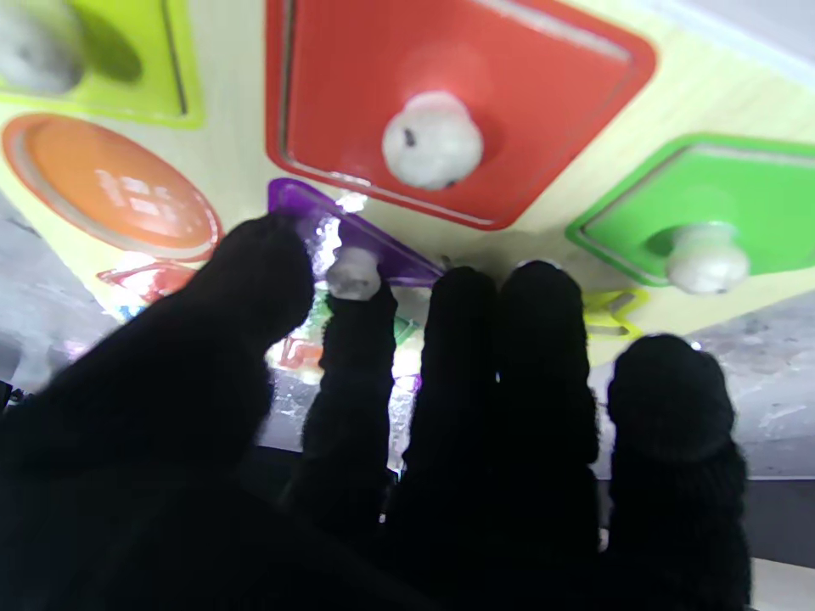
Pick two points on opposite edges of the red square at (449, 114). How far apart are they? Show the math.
Actual size ≈ 5.6 cm
Edges: (266, 114), (615, 114)
Apparent size = 615 - 266 = 349 px
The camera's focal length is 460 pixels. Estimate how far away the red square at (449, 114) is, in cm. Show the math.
Depth = focal length * actual size / apparent size = 460 * 5.6 / 349 = 7.4 cm
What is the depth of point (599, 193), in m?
0.084
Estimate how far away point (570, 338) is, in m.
0.094
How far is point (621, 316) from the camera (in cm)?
12.8
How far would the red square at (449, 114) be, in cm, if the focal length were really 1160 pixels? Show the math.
Depth = focal length * actual size / apparent size = 1160 * 5.6 / 349 = 18.6 cm
